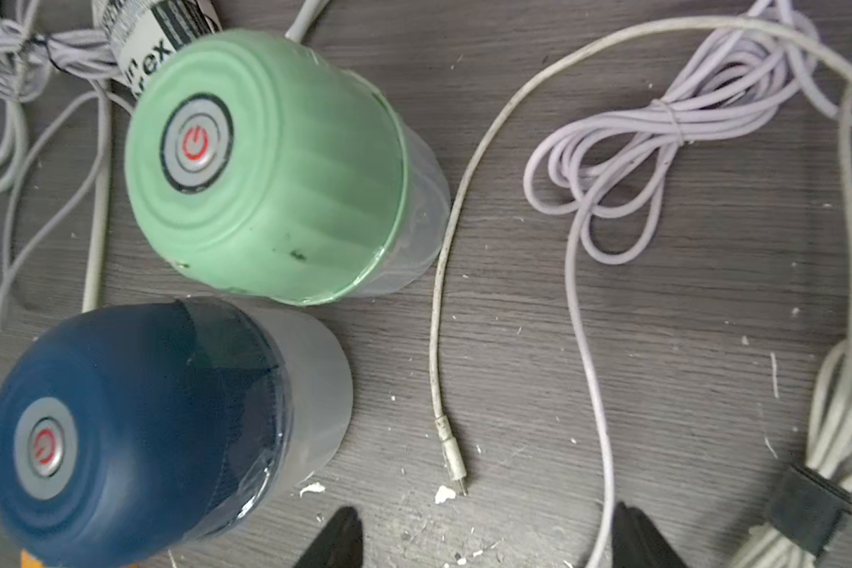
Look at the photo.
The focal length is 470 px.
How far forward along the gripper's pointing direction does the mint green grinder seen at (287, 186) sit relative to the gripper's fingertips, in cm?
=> In the pointing direction, the distance still to close between the jaws and the mint green grinder seen at (287, 186) is 7cm.
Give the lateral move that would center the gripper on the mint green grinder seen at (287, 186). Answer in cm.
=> The left/right displacement of the mint green grinder seen at (287, 186) relative to the tool tip is 6cm left.
